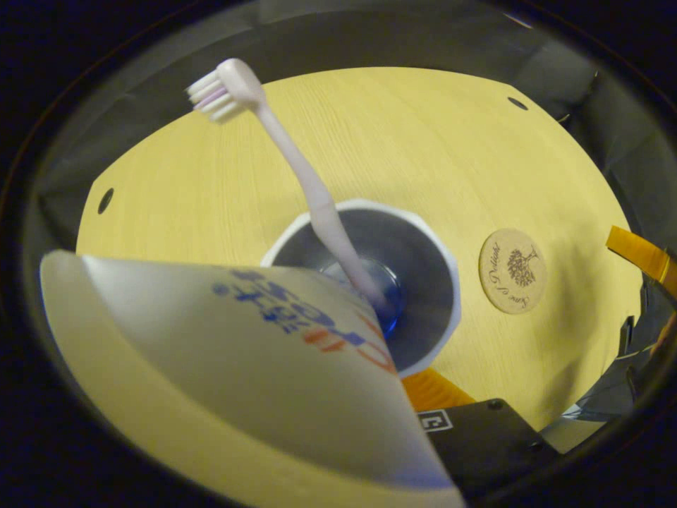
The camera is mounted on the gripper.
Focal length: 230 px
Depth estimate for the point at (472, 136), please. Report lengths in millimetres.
about 223mm
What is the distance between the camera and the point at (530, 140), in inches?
about 8.5in
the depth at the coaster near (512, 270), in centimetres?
about 17.3cm
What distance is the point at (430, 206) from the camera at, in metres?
about 0.203m
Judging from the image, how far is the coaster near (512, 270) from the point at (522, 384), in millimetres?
about 155mm
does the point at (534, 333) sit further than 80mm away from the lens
yes
